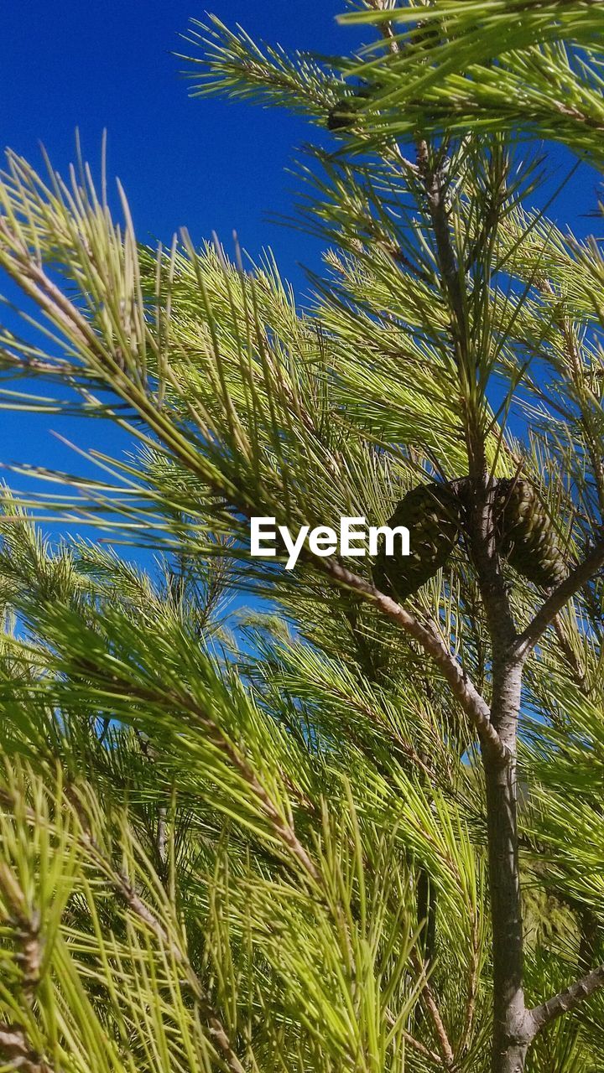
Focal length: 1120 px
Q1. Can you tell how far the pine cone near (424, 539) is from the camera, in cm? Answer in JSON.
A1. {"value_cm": 69.0}

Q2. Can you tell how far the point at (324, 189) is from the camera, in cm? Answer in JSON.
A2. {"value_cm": 78.9}

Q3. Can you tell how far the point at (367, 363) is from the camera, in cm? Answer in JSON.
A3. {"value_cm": 83.8}

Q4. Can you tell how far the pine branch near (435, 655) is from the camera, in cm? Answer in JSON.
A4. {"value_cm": 69.8}

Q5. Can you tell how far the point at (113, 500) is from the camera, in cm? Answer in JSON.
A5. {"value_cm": 59.3}

